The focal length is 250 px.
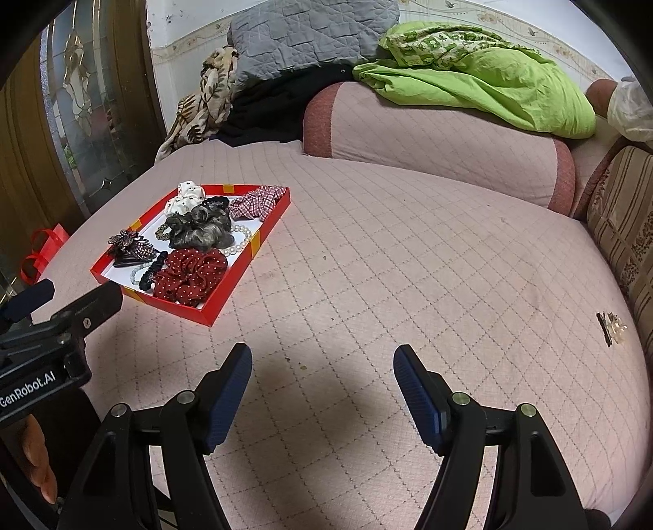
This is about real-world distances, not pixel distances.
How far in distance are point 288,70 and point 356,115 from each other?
30.6cm

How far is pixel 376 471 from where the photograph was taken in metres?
0.149

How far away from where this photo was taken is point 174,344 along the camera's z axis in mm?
228

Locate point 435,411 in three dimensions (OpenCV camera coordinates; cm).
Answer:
(3.6, 4.2, 6.7)

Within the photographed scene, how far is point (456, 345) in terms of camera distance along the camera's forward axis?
0.739ft

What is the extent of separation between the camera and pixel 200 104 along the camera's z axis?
0.637 m

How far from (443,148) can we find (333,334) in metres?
0.525

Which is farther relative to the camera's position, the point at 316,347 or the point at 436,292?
the point at 436,292

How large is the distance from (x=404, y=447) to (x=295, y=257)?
0.248 m

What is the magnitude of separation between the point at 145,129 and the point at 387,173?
116.4 cm

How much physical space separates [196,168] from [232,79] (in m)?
0.366

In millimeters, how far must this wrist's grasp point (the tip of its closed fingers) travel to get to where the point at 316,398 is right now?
91

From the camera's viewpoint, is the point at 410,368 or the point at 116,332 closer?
the point at 410,368

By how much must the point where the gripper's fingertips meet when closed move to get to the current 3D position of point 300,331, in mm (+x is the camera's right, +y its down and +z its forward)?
(-22, 13, 115)

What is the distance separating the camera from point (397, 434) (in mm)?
170

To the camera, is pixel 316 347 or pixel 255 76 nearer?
pixel 316 347

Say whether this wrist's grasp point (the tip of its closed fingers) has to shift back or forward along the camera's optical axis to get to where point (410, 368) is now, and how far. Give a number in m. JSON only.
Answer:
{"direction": "back", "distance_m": 0.038}

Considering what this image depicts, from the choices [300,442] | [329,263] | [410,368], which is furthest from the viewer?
[329,263]

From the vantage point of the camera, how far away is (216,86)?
23.22 inches

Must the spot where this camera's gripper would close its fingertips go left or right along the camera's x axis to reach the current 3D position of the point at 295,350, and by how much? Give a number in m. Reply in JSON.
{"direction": "left", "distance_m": 0.027}

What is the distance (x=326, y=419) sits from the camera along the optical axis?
0.182 m

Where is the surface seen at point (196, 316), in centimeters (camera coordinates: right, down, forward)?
(-13.2, 3.6, 23.7)

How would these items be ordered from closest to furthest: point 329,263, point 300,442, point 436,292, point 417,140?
1. point 300,442
2. point 436,292
3. point 329,263
4. point 417,140

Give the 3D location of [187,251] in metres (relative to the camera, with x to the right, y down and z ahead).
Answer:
(-0.168, -0.037, 0.278)

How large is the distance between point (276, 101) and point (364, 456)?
0.812 meters

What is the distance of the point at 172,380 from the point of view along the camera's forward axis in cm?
19.9

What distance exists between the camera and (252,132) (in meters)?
0.648
